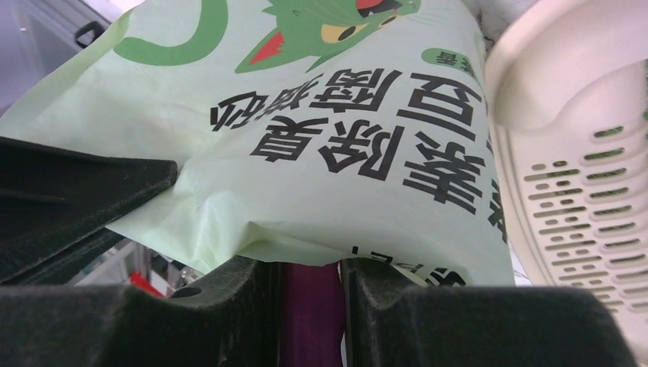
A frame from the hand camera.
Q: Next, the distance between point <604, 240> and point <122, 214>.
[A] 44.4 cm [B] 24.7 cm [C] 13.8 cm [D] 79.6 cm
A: [B]
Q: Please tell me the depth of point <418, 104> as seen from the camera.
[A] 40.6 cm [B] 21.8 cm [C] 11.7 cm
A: [C]
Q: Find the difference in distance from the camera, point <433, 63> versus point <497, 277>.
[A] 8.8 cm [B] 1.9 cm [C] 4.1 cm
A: [C]
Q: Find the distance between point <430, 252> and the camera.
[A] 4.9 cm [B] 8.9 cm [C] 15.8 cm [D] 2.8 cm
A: [B]
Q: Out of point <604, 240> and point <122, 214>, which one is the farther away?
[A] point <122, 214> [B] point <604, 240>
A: [B]
